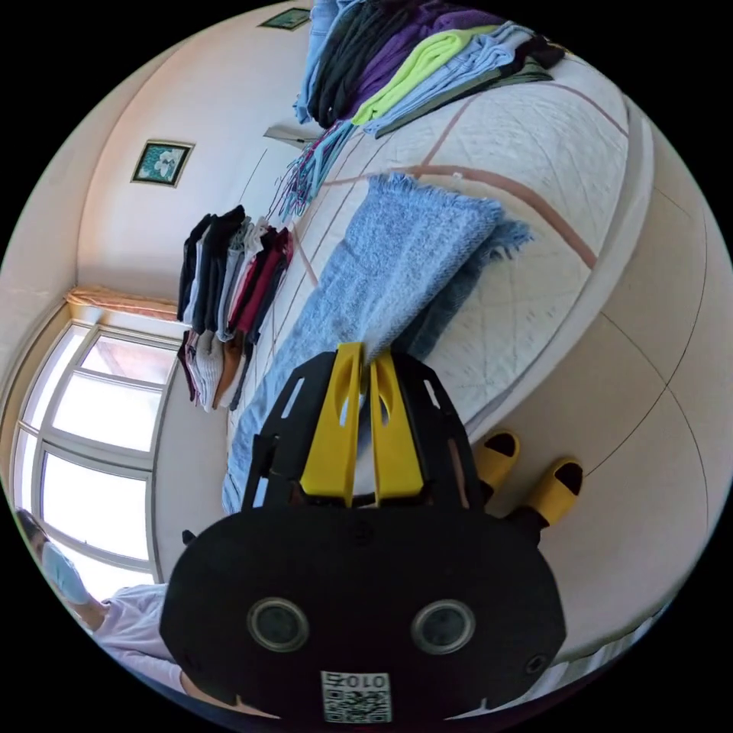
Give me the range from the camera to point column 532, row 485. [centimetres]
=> approx. 52.5 cm
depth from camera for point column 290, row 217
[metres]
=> approx. 0.788 m
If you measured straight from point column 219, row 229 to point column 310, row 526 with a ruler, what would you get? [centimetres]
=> approx. 74.5 cm
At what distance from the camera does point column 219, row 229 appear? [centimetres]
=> approx. 44.8 cm
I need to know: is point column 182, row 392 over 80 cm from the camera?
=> yes
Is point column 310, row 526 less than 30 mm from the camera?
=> no
